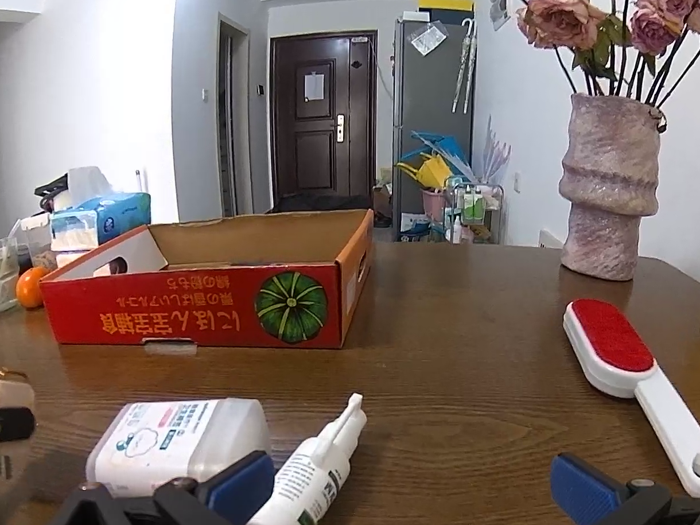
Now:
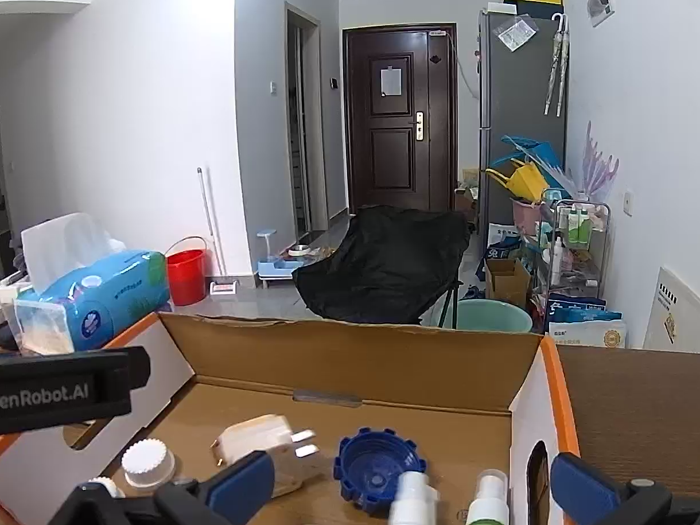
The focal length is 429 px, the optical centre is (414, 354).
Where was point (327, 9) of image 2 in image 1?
[257, 18]
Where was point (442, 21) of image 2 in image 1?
[364, 28]
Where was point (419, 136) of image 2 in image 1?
[339, 137]
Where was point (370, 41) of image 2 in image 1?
[296, 48]
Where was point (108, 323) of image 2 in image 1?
[117, 227]
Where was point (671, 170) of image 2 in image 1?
[547, 147]
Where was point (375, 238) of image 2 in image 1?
hidden
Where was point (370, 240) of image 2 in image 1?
hidden
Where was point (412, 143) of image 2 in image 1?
[333, 145]
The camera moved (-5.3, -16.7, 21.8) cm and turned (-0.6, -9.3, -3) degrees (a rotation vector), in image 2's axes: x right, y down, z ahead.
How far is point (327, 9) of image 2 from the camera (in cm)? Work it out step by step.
Same point in image 1: (257, 18)
Lens distortion: too large to triangulate
Depth ≈ 312.9 cm
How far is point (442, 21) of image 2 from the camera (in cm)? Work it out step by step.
Same point in image 1: (364, 28)
Lens distortion: too large to triangulate
Depth ≈ 331.9 cm
